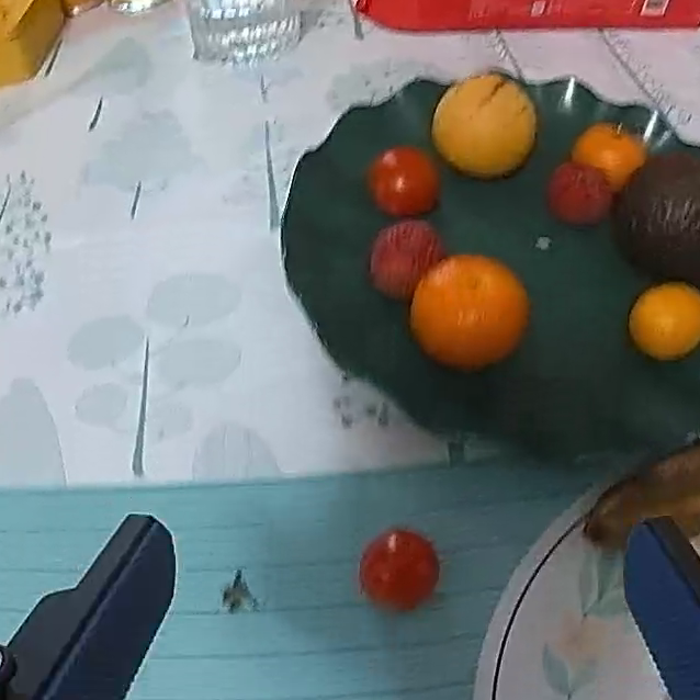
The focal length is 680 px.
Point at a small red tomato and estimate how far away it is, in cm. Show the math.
Position in the image: (397, 567)
Opposite edges: (362, 557), (436, 581)
Size in the image = √((436 - 362)² + (581 - 557)²) = 78 px
Real size ≈ 2.6 cm
Distance = focal length × real size / size in the image = 680 × 2.6 / 78 = 22.7 cm
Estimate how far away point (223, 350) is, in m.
0.289
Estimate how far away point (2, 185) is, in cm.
35.2
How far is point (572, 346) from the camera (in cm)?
28.7
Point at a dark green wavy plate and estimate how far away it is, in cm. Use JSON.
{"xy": [574, 390], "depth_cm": 27.3}
